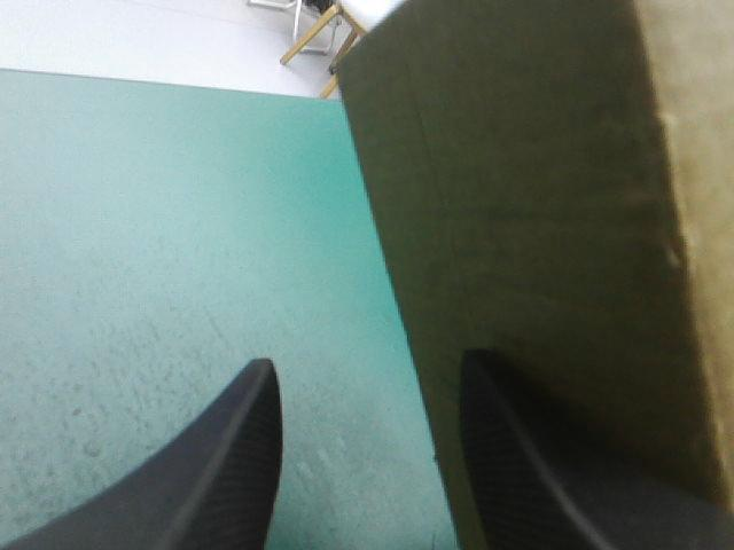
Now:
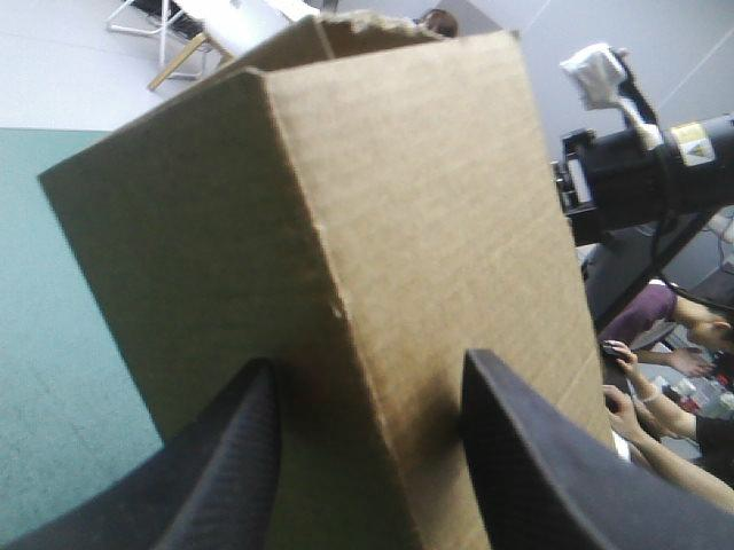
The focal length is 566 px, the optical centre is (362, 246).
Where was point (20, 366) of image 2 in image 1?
[205, 301]
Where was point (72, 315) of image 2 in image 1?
[246, 260]
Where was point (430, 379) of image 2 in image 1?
out of view
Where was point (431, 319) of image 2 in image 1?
out of view
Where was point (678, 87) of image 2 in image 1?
out of view
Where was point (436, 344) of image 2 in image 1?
out of view
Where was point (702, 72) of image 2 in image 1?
out of view
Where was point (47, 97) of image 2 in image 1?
[193, 68]
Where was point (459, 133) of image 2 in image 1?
out of view
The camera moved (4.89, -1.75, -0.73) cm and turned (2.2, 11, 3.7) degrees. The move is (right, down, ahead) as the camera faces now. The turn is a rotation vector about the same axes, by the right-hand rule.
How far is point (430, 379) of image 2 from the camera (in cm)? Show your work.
In image 1: out of view, so can't triangulate
Estimated depth ≈ 11.7 cm
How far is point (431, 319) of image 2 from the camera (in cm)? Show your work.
In image 1: out of view, so can't triangulate
Estimated depth ≈ 12.0 cm
